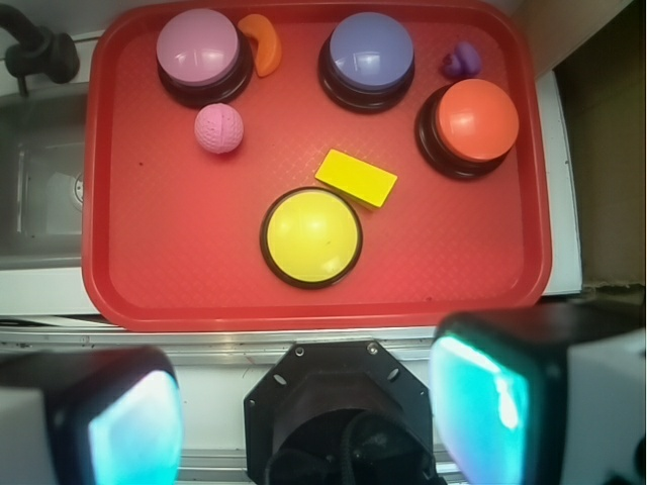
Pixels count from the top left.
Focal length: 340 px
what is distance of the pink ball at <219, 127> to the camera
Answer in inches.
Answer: 10.6
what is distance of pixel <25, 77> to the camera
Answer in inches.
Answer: 11.9
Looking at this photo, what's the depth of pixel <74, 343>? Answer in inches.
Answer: 11.3
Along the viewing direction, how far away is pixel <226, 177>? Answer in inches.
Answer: 11.7
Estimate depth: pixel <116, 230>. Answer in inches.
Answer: 11.5
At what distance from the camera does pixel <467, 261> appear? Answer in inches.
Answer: 11.8
